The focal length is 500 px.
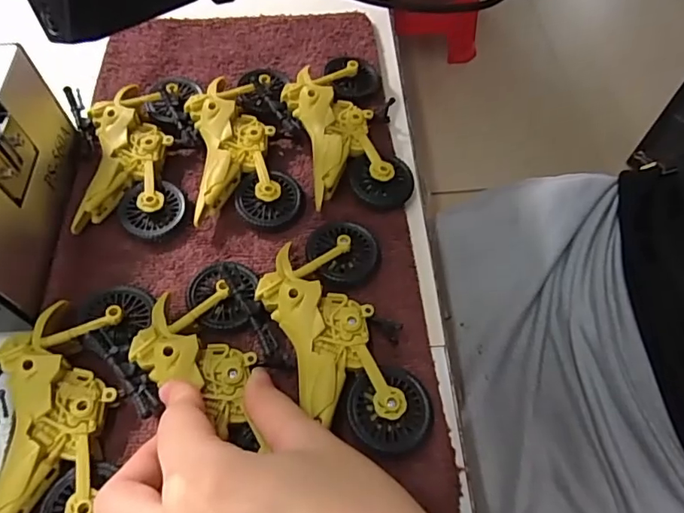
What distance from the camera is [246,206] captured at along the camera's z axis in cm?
28.3

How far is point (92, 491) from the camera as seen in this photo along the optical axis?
0.671ft

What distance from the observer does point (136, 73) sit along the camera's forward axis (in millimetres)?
344

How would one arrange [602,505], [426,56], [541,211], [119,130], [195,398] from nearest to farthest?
[195,398] → [119,130] → [602,505] → [541,211] → [426,56]

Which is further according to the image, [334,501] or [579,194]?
[579,194]

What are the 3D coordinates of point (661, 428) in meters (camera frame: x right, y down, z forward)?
(0.214, 0.115, 0.337)

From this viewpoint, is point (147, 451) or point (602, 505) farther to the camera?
point (602, 505)

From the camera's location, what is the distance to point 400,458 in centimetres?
21.3

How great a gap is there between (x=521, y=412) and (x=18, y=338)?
0.321 m

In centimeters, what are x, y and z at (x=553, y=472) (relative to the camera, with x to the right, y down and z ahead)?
(15.0, 15.3, 35.5)

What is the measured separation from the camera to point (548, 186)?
1.580 ft

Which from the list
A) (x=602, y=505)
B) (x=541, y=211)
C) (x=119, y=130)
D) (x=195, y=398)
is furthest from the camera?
(x=541, y=211)

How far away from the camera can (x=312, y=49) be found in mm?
358

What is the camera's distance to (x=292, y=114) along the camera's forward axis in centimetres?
30.9

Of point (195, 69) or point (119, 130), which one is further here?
point (195, 69)

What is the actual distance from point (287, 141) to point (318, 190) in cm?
5.4

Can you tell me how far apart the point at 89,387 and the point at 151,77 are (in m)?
0.219

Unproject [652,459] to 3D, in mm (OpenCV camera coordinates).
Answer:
(213, 140, 344)

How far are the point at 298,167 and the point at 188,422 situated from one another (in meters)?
0.176

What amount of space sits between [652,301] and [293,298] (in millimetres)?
284

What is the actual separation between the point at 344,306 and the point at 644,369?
0.767 ft

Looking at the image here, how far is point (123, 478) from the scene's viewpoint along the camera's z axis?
0.181m

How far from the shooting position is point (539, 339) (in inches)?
15.41
